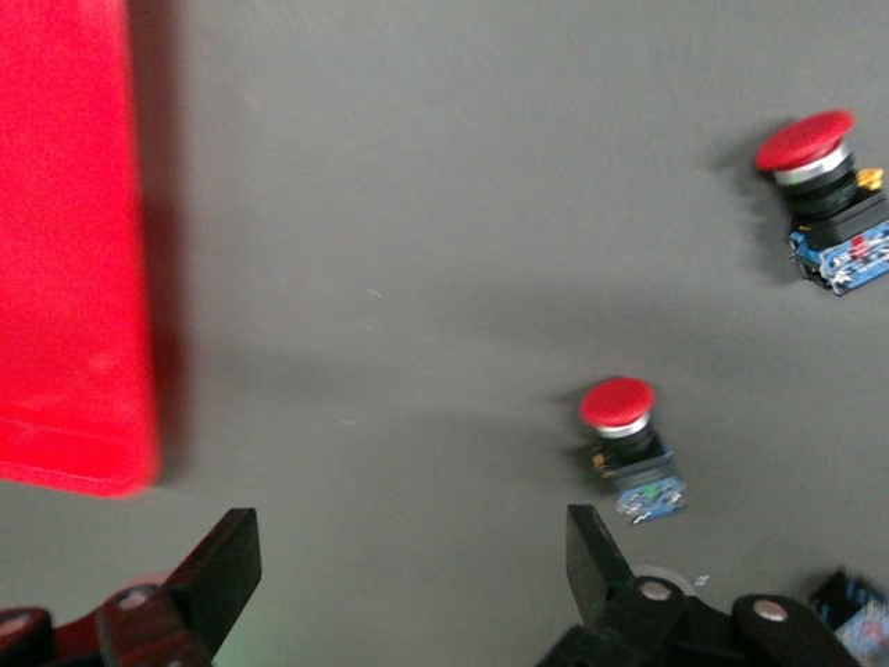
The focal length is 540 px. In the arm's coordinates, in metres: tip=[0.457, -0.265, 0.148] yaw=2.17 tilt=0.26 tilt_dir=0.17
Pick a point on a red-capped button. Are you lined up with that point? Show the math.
Red-capped button: at (803, 142)
Spot straight below the gripper: (460, 359)
Gap right in the image ≈ 0.149 m
Gap up in the image ≈ 0.116 m
Image right, in the arm's axes = (cos(yaw), sin(yaw)) = (cos(2.17), sin(2.17)) = (-0.564, 0.826)
Image up, in the arm's axes = (-sin(yaw), cos(yaw)) = (-0.826, -0.564)
Move = gap right × image right + gap up × image up = 0.149 × (-0.564, 0.826) + 0.116 × (-0.826, -0.564) = (-0.180, 0.058) m
New position = tip + move = (0.457, -0.265) + (-0.180, 0.058) = (0.277, -0.207) m
Length of the move = √((-0.180)² + 0.058²) = 0.189 m
Lined up (within 0.02 m)? 0.189 ≥ 0.02, so no
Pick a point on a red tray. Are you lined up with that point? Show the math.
Red tray: at (75, 368)
Spot straight below the gripper: (460, 359)
Gap right in the image ≈ -0.246 m
Gap up in the image ≈ -0.010 m
Image right, in the arm's axes = (cos(yaw), sin(yaw)) = (cos(2.17), sin(2.17)) = (-0.564, 0.826)
Image up, in the arm's axes = (-sin(yaw), cos(yaw)) = (-0.826, -0.564)
Move = gap right × image right + gap up × image up = -0.246 × (-0.564, 0.826) + (-0.010) × (-0.826, -0.564) = (0.147, -0.198) m
New position = tip + move = (0.457, -0.265) + (0.147, -0.198) = (0.604, -0.463) m
Length of the move = √(0.147² + (-0.198)²) = 0.247 m
Lined up (within 0.02 m)? 0.247 ≥ 0.02, so no
